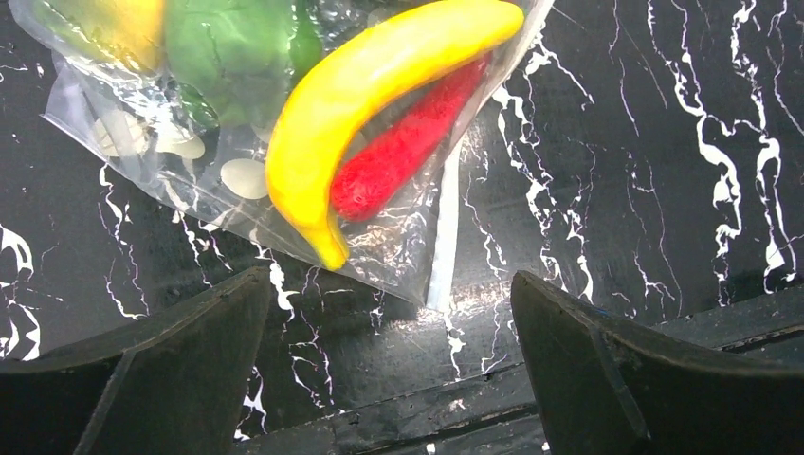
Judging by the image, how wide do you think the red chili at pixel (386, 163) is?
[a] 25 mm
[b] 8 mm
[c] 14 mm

a

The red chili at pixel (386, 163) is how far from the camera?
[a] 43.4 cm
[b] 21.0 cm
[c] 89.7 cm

b

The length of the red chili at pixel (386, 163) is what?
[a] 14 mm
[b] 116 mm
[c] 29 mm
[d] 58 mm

b

